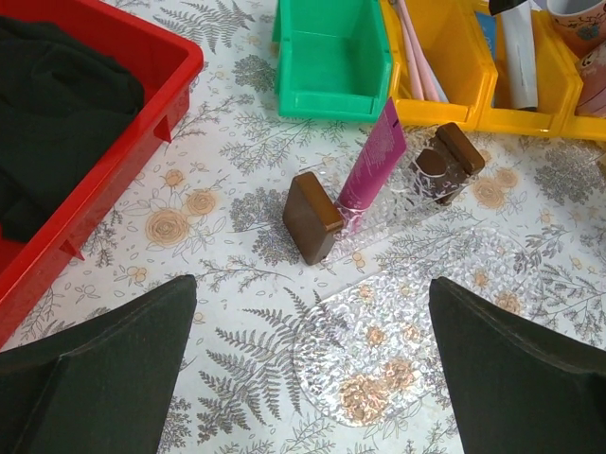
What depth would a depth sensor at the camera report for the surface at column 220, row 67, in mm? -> 496 millimeters
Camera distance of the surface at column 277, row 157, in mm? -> 449 millimeters
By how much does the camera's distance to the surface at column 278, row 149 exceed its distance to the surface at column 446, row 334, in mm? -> 326 millimeters
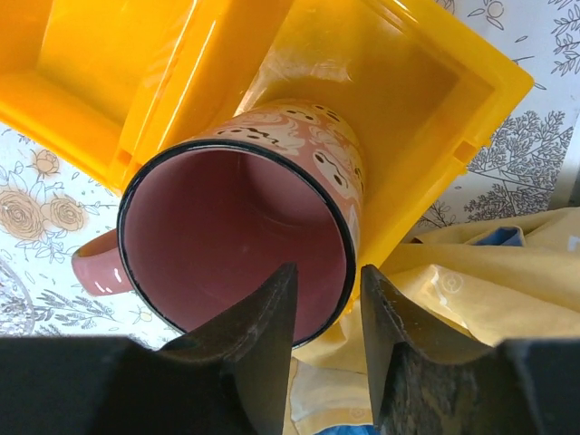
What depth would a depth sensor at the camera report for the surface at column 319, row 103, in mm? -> 225 millimeters
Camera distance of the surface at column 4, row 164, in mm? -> 303 millimeters
